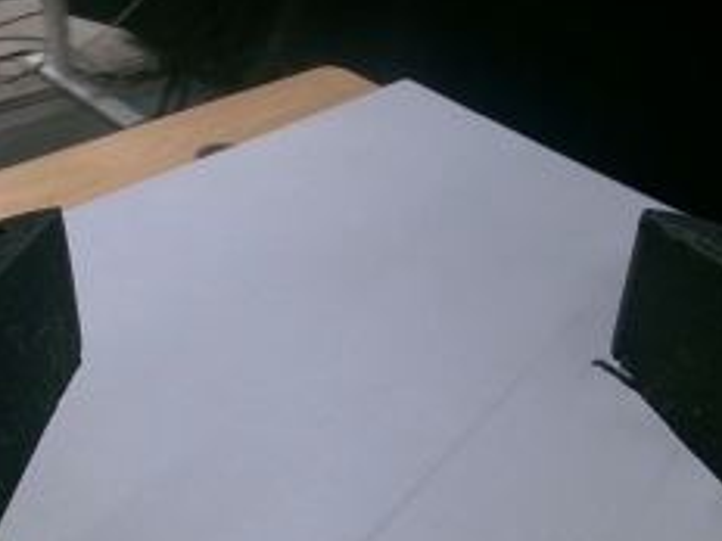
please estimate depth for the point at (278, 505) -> 31cm
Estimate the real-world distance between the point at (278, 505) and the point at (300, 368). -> 9cm
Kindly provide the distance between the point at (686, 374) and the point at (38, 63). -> 229cm
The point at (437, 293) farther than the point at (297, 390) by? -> 10cm
